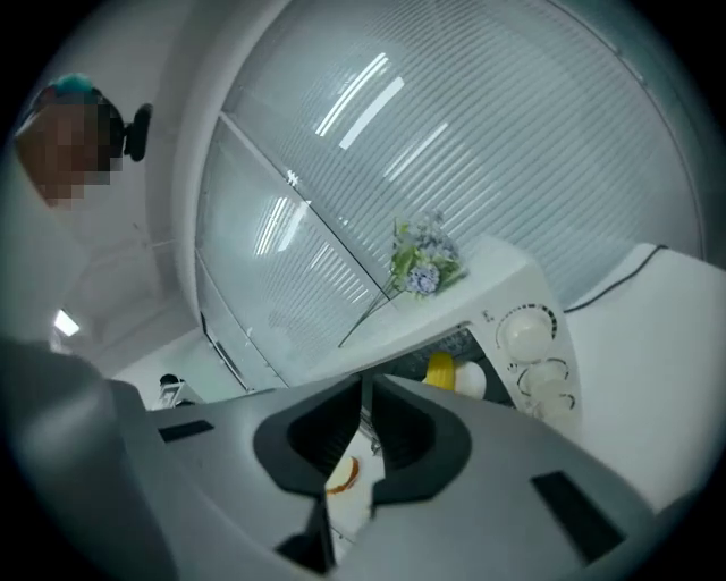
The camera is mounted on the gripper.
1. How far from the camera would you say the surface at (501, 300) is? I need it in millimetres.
116 millimetres.
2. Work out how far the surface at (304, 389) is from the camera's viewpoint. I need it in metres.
0.077 metres.
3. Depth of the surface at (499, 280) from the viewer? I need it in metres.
0.113 metres.
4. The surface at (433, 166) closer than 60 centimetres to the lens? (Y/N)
Y.
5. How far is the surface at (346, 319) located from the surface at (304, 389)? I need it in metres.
0.546 metres.
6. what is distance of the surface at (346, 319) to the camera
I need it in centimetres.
61.8 centimetres.
